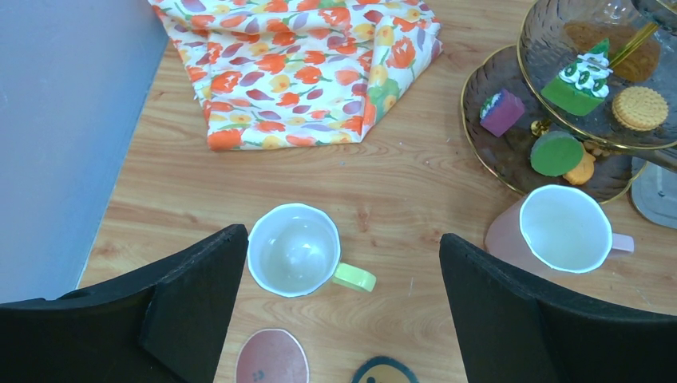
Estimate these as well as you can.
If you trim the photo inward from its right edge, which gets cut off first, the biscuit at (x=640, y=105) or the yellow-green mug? The biscuit.
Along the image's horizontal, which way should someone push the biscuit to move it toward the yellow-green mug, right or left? Left.
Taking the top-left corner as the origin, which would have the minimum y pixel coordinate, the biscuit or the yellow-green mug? The biscuit.
